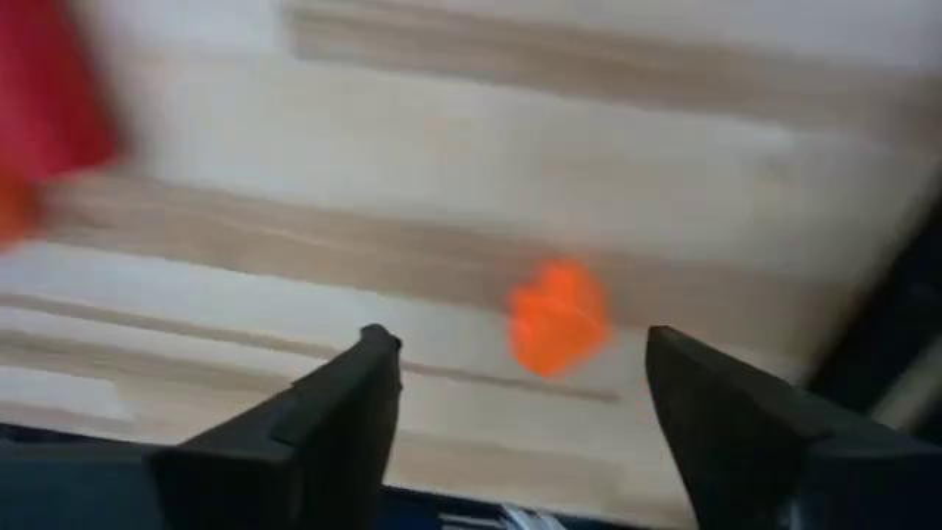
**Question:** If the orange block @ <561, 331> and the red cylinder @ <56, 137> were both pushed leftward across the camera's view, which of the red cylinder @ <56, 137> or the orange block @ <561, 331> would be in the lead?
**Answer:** the red cylinder

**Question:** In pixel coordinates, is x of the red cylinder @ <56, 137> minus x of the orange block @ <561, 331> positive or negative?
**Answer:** negative

